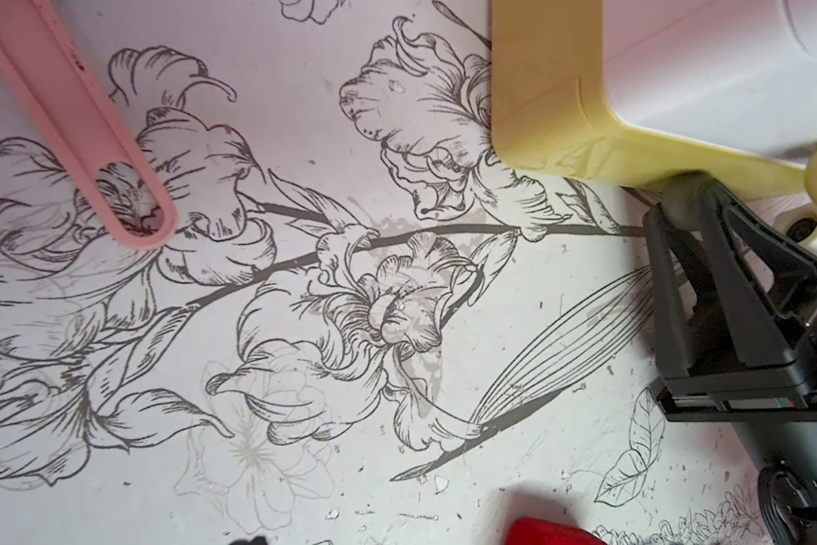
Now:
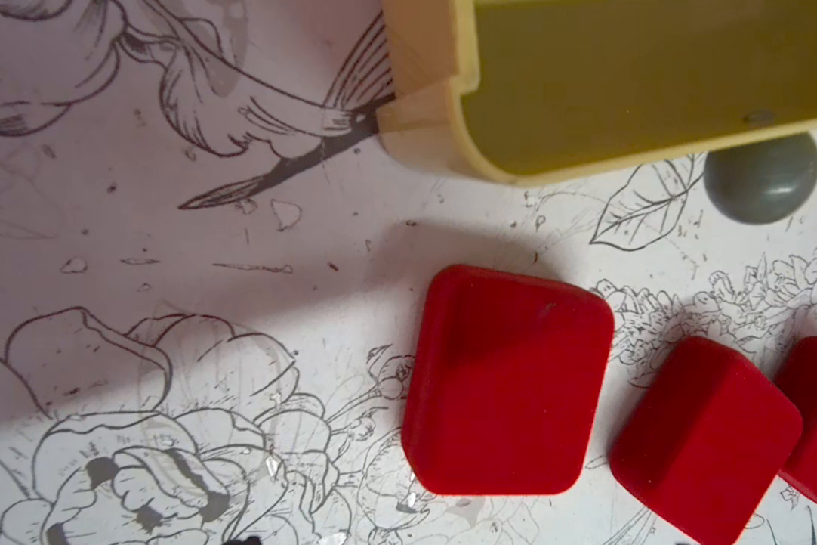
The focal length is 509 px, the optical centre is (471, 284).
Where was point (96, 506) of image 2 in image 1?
out of view
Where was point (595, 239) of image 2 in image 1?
[597, 499]
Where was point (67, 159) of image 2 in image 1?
[344, 453]
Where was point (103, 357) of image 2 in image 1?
out of view
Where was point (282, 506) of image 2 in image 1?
out of view
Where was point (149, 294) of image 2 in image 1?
[365, 532]
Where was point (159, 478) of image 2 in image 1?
out of view
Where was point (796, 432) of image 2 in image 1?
out of view
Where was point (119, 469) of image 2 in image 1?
out of view
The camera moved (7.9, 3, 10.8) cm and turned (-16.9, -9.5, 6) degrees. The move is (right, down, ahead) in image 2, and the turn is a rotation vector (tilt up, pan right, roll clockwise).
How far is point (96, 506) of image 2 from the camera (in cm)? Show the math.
Match in image 1: out of view, so can't triangulate
Estimated depth ≈ 12.9 cm
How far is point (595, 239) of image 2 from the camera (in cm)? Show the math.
Match in image 1: (597, 499)
Lens distortion: small, but non-square pixels can throw off triangulation
Estimated depth ≈ 16.6 cm
